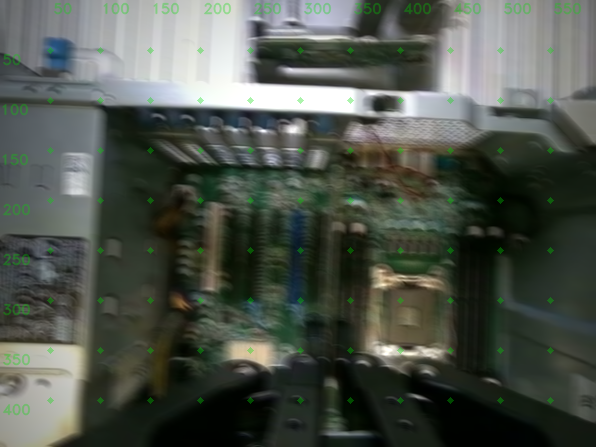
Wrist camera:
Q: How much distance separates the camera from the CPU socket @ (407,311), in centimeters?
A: 37 cm.
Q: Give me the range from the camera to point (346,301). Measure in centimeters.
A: 36 cm.
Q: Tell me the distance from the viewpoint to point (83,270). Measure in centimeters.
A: 22 cm.
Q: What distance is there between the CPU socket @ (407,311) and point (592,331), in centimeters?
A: 15 cm.
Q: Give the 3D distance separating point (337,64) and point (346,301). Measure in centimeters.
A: 23 cm.
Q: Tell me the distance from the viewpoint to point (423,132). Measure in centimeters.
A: 30 cm.
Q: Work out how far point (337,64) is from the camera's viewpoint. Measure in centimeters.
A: 36 cm.
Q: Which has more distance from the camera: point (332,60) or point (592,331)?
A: Point (332,60).
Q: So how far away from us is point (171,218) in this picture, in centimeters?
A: 30 cm.
